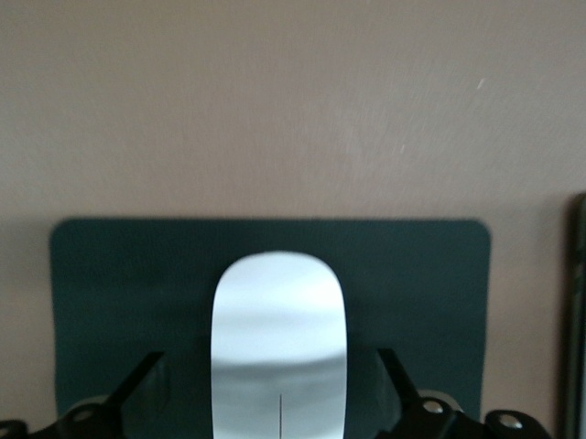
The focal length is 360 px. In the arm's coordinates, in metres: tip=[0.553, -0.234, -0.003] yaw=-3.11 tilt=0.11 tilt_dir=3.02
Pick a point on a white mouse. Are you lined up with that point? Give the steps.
White mouse: pixel (279, 339)
Spot straight below the gripper: (273, 357)
Gap right in the picture ≈ 0.003 m
Gap up in the picture ≈ 0.011 m
Picture right, in the arm's axes = (cos(yaw), sin(yaw)) = (cos(-3.11), sin(-3.11)) = (-1.000, -0.032)
Picture up, in the arm's axes = (-sin(yaw), cos(yaw)) = (0.032, -1.000)
Move = gap right * picture right + gap up * picture up = 0.003 * (-1.000, -0.032) + 0.011 * (0.032, -1.000) = (-0.003, -0.011) m
Target = tip + move = (0.553, -0.234) + (-0.003, -0.011) = (0.550, -0.245) m
Length of the move = sqrt((-0.003)^2 + (-0.011)^2) = 0.011 m
Lined up (within 0.02 m)? 0.011 < 0.02, so yes
